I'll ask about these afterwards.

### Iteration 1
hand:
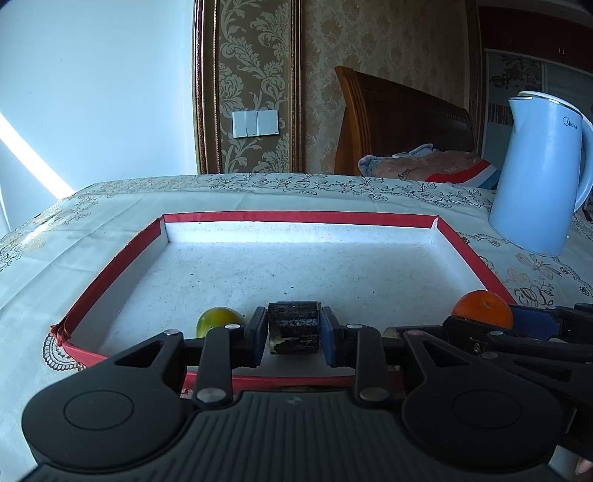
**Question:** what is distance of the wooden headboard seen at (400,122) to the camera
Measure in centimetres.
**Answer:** 126.4 centimeters

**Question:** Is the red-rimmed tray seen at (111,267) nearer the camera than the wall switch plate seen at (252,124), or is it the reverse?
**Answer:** The red-rimmed tray

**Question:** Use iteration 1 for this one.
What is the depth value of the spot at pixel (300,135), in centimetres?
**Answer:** 100.5 centimeters

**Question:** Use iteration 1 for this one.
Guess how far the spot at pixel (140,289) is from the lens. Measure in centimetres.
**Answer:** 22.6 centimeters


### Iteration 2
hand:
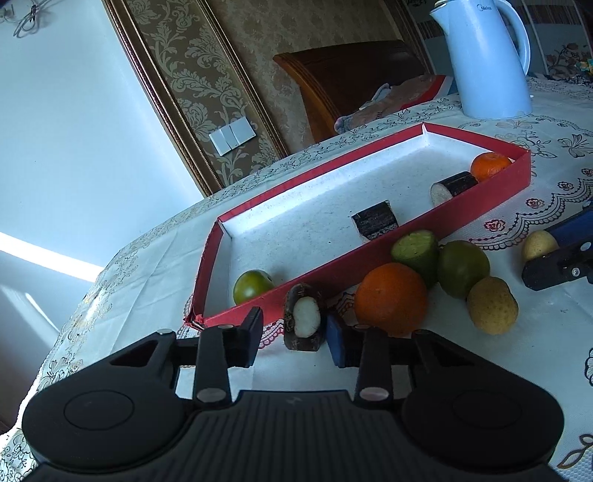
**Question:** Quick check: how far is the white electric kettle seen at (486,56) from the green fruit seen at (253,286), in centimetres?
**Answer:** 49.8 centimeters

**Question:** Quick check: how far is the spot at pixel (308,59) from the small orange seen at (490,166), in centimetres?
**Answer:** 126.5 centimeters

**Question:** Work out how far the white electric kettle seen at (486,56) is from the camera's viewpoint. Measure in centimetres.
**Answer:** 29.0 centimeters


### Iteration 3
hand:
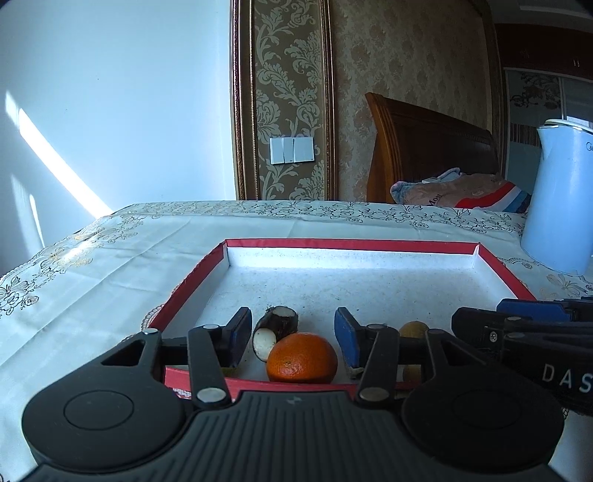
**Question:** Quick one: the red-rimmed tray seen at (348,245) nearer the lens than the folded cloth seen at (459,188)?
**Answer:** Yes

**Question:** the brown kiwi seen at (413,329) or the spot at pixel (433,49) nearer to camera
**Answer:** The brown kiwi seen at (413,329)


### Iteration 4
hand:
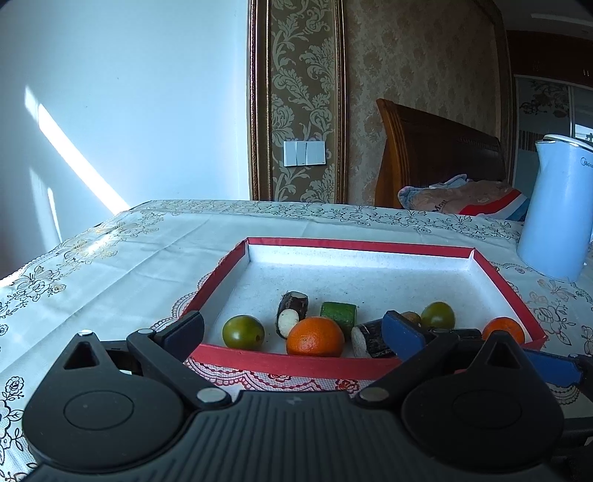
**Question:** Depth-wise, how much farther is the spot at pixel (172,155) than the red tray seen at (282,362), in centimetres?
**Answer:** 62.1 centimeters

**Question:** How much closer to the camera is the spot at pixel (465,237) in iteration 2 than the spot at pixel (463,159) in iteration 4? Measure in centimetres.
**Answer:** 129.8 centimeters

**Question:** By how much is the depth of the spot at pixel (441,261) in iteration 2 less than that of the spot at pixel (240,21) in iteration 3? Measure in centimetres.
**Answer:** 51.2 centimeters

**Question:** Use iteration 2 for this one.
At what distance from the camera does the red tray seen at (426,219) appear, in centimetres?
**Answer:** 17.8 centimeters

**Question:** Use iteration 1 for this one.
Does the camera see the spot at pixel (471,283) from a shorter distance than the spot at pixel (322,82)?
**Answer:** Yes

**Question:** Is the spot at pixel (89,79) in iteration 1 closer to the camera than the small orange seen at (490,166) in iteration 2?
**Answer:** No

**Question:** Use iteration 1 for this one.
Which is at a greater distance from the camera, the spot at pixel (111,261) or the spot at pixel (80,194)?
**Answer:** The spot at pixel (80,194)

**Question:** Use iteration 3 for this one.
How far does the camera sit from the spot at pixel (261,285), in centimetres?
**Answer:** 29.3 centimeters

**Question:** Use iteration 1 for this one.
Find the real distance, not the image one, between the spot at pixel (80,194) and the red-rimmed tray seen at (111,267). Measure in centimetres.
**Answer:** 46.7 centimeters

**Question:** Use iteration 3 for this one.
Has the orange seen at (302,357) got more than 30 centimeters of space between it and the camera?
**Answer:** No

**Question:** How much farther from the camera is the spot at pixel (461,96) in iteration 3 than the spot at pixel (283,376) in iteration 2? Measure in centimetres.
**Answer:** 142.4 centimeters

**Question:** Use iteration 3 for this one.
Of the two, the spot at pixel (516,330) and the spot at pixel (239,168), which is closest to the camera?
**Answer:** The spot at pixel (516,330)

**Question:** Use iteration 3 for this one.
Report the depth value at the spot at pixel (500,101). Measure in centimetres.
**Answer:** 199.4 centimeters

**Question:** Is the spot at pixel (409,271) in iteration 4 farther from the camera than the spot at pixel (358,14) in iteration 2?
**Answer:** No

